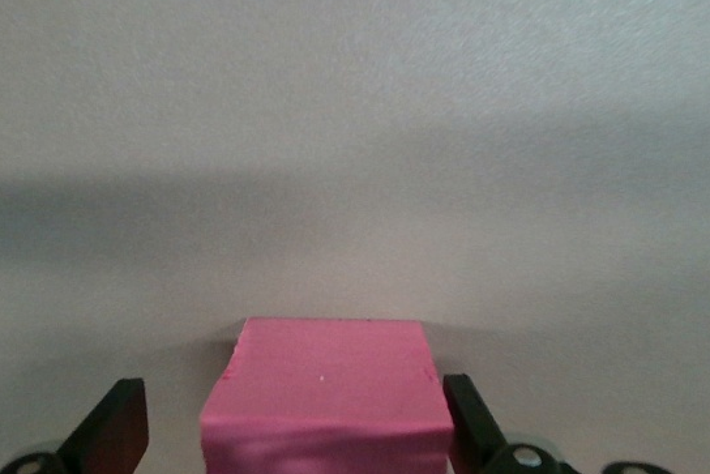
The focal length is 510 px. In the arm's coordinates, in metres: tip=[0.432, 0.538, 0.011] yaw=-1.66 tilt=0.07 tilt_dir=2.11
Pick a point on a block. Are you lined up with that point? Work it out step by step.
Block: pixel (326, 406)
Spot straight below the gripper: (296, 383)
Gap right in the image ≈ 0.013 m
Gap up in the image ≈ 0.015 m (measured in the arm's xy plane; from this camera angle, the point appears below the landing spot)
Image right, in the arm's axes = (cos(yaw), sin(yaw)) = (cos(-1.66), sin(-1.66)) = (-0.089, -0.996)
Image up, in the arm's axes = (-sin(yaw), cos(yaw)) = (0.996, -0.089)
Move = gap right × image right + gap up × image up = 0.013 × (-0.089, -0.996) + 0.015 × (0.996, -0.089) = (0.014, -0.014) m
Target = tip + move = (0.432, 0.538) + (0.014, -0.014) = (0.446, 0.524) m
Length of the move = √(0.014² + (-0.014)²) = 0.01980 m
Lined up (within 0.02 m)? 0.01980 < 0.02, so yes
